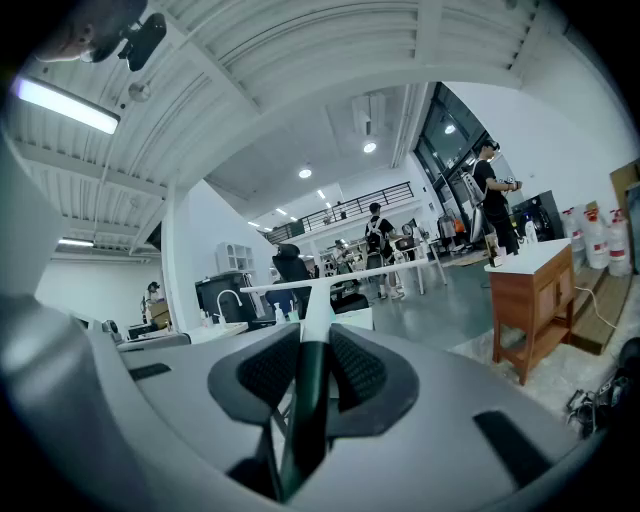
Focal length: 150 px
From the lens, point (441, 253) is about 456 cm away.
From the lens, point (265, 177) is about 552 cm away.
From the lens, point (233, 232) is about 351 cm away.
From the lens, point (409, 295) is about 220 cm away.
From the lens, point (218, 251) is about 284 cm away.
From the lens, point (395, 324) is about 149 cm away.
